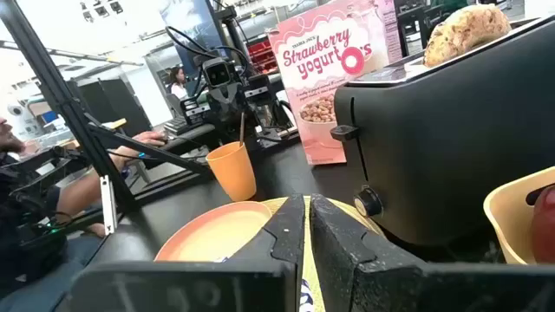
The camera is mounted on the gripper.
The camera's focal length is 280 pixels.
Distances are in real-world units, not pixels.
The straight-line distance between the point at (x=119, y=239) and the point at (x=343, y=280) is 69.4 centimeters.
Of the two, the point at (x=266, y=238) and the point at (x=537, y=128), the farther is the point at (x=537, y=128).
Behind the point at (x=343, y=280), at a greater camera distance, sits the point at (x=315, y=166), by 53.7 centimeters.
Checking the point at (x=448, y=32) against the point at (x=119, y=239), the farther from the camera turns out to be the point at (x=119, y=239).
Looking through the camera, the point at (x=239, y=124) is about 75.0 centimeters away.
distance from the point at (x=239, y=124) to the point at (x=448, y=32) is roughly 55.3 centimeters
